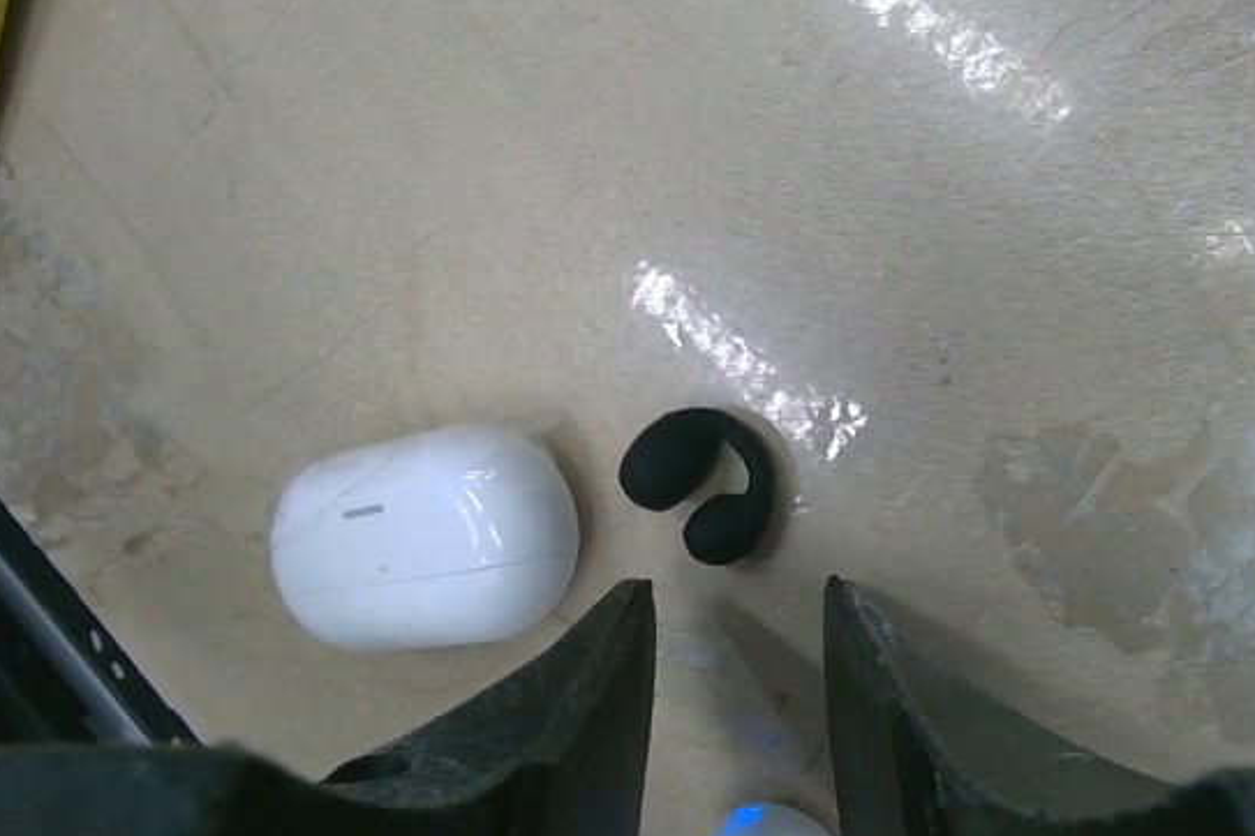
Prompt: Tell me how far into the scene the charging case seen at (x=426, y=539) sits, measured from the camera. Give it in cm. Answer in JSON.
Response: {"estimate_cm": 15.6}

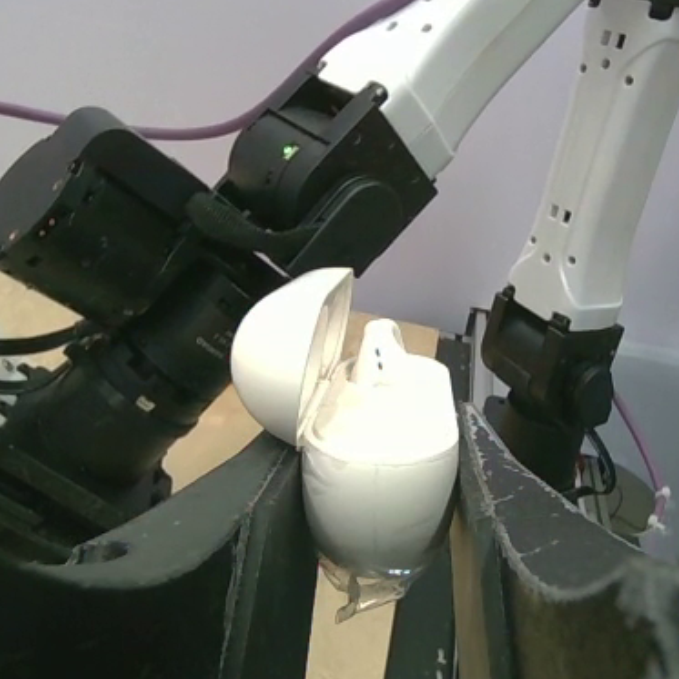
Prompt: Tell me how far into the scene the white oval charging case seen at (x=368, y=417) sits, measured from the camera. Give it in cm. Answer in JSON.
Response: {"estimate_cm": 11.0}

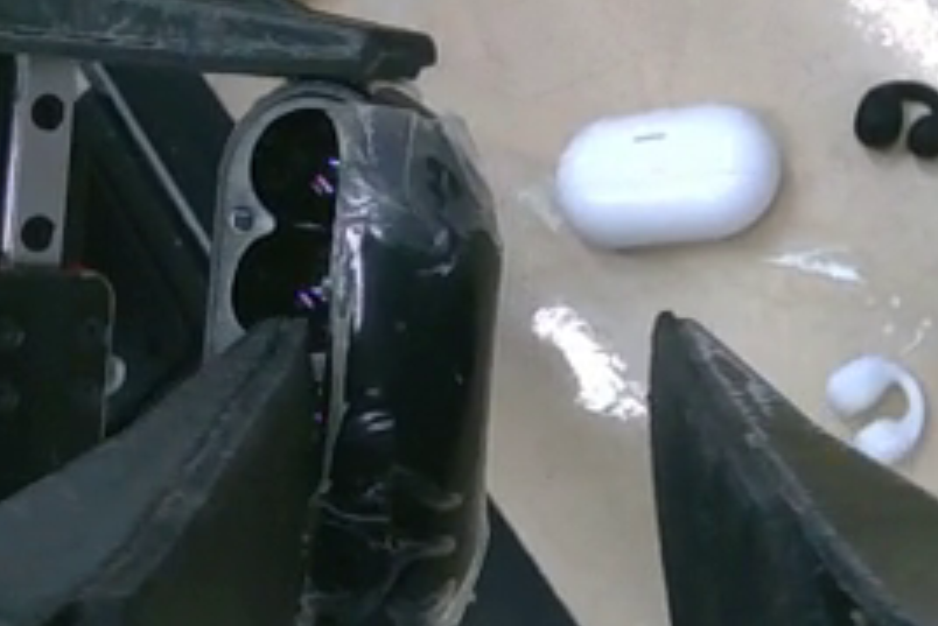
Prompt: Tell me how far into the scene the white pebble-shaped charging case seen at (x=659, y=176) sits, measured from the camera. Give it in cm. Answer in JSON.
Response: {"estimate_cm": 39.0}

